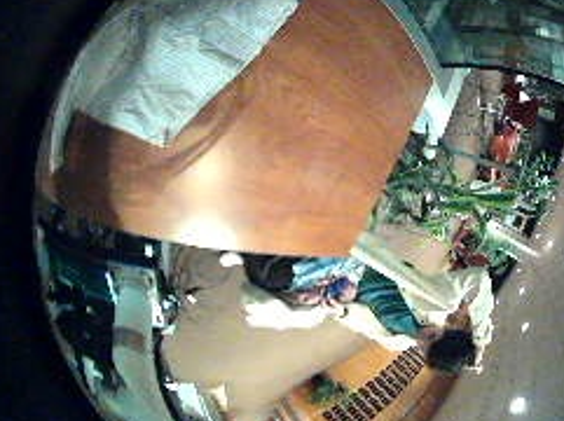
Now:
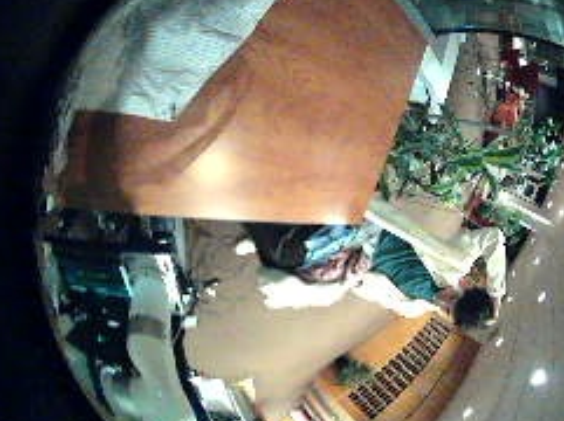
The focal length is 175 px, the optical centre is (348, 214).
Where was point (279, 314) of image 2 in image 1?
[261, 333]
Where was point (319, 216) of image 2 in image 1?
[308, 251]
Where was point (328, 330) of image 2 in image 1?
[307, 349]
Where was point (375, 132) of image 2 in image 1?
[372, 170]
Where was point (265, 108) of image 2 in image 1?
[262, 139]
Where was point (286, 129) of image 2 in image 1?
[282, 164]
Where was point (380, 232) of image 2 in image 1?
[365, 265]
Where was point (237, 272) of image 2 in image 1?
[220, 282]
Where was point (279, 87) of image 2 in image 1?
[279, 120]
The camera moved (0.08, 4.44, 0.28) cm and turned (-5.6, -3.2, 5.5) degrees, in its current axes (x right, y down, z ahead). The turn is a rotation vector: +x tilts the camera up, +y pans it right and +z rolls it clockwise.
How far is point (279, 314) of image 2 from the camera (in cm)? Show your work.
Same point in image 1: (261, 333)
Lens distortion: too large to triangulate
Depth by eye: about 158.7 cm
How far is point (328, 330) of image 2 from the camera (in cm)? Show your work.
Same point in image 1: (307, 349)
Lens distortion: too large to triangulate
Depth by eye: about 246.6 cm
